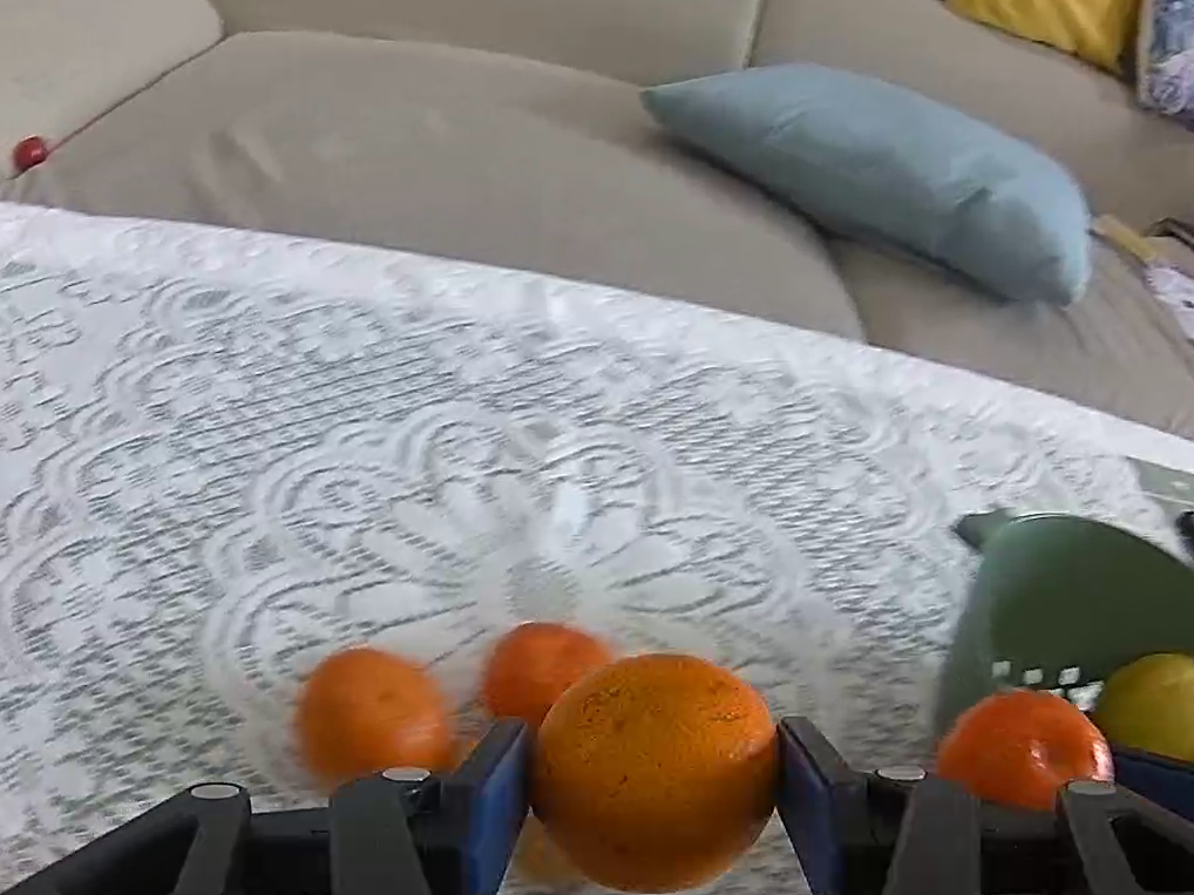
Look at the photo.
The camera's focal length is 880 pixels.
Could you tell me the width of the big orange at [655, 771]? Around 3.8 cm
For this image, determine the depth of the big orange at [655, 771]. Around 13.1 cm
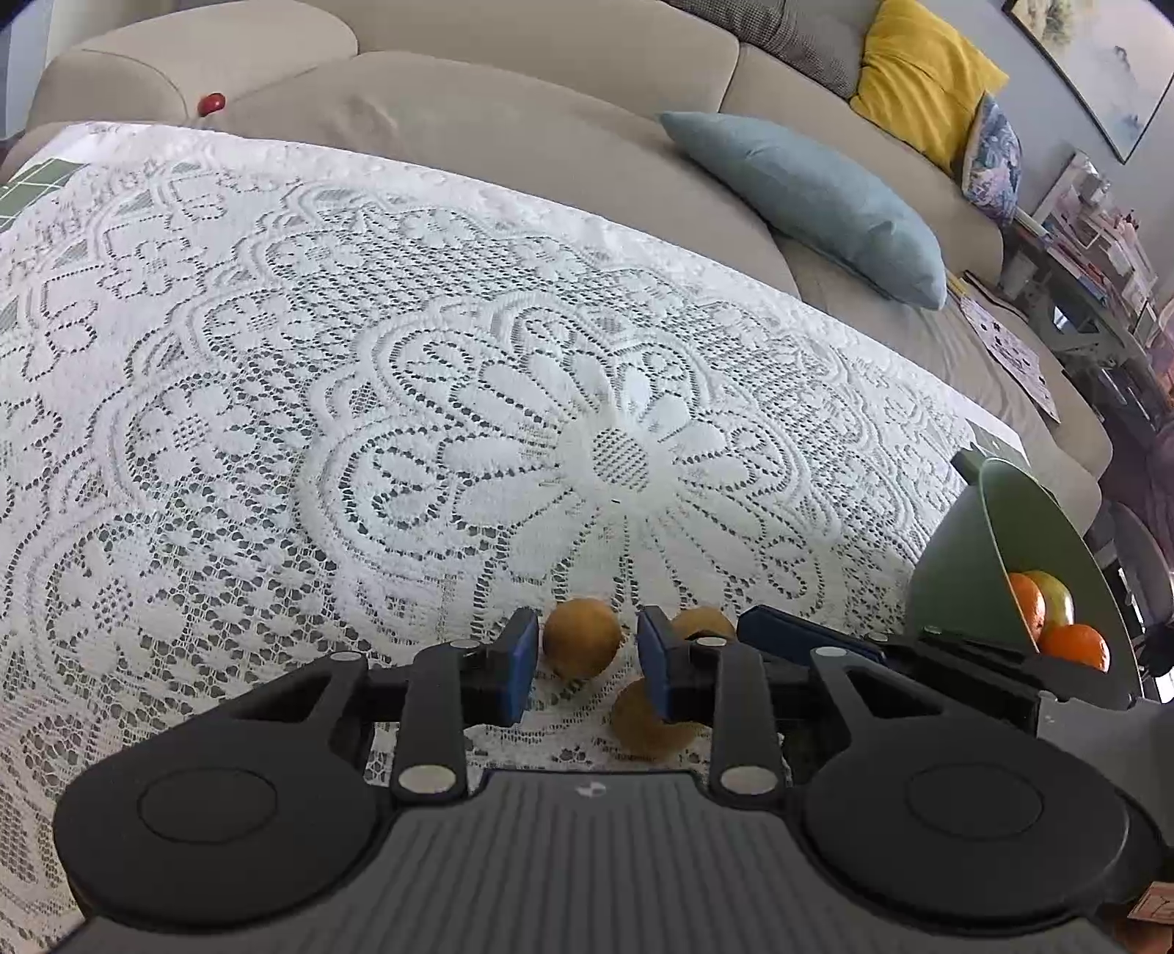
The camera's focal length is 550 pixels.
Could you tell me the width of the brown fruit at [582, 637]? Around 2.5 cm
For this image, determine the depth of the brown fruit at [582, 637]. Around 16.0 cm
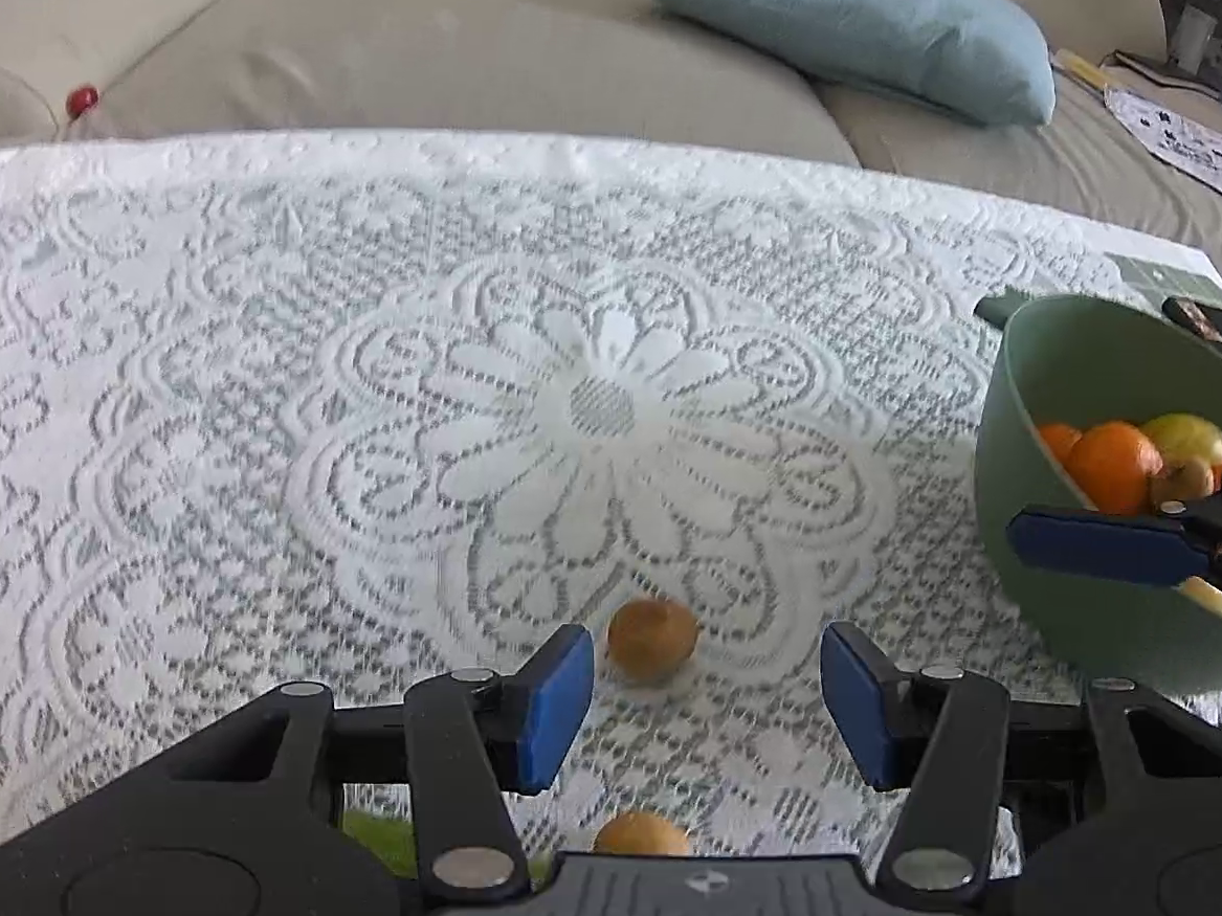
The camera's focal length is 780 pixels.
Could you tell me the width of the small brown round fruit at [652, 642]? Around 2.8 cm
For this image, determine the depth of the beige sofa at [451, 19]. Around 64.2 cm
